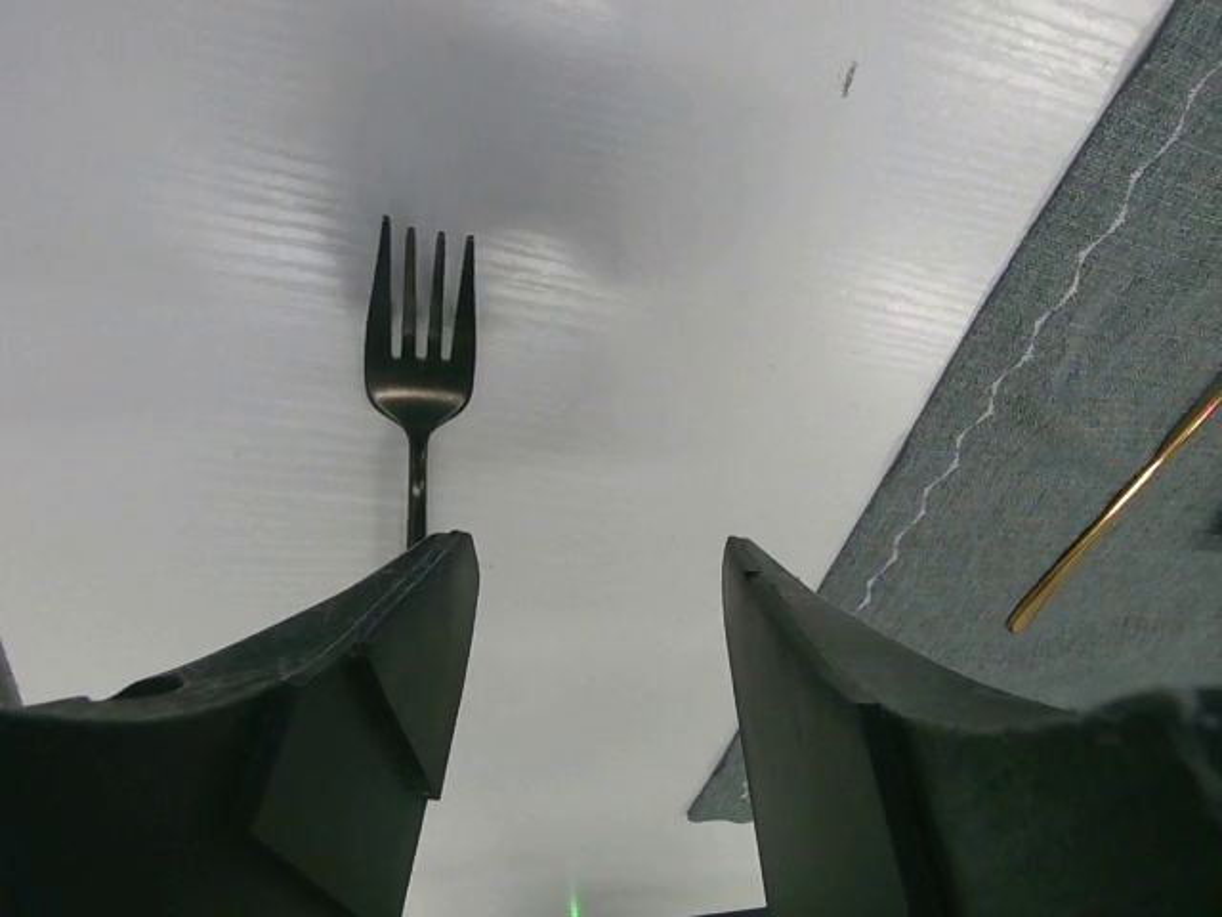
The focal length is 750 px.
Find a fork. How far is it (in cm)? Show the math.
Location: (422, 392)
Opposite edges: (365, 382), (472, 382)
Size in pixels = 472 − 365 = 107 px
Physical size ≈ 2.6 cm
Depth = focal length × physical size / size in pixels = 750 × 2.6 / 107 = 18.2 cm
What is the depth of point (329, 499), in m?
0.209
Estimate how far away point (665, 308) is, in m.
0.192
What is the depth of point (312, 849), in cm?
7.6
